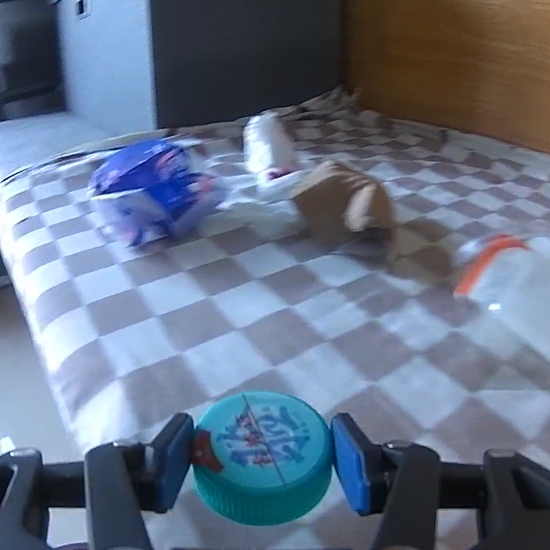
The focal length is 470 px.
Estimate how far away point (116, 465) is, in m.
0.09
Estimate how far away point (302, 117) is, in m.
0.71
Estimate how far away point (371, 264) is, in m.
0.34
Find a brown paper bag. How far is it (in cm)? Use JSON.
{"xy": [344, 206], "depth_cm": 33.4}
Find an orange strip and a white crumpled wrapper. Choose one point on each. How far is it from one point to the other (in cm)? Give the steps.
Orange strip: pixel (487, 262), depth: about 26.9 cm
White crumpled wrapper: pixel (269, 147), depth: about 42.2 cm
Offset across the image: about 18.1 cm
Depth offset = 42.2 - 26.9 = 15.3 cm
Total distance = sqrt(offset across the image^2 + depth offset^2) = sqrt(18.1^2 + 15.3^2) = 23.7 cm
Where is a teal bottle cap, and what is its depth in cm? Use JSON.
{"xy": [262, 467], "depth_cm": 12.7}
